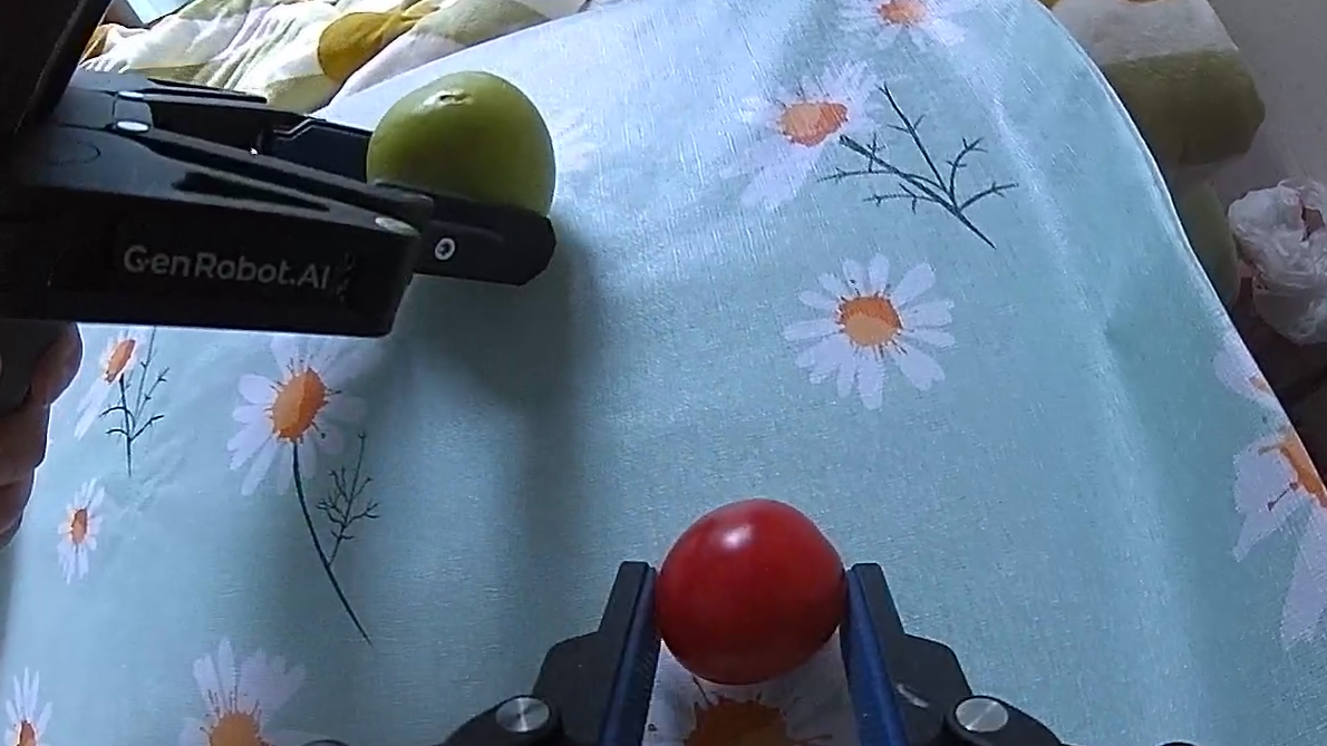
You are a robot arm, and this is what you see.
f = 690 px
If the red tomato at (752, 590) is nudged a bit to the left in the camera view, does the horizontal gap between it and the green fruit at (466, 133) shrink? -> yes
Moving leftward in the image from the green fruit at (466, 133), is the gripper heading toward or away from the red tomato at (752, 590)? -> away from
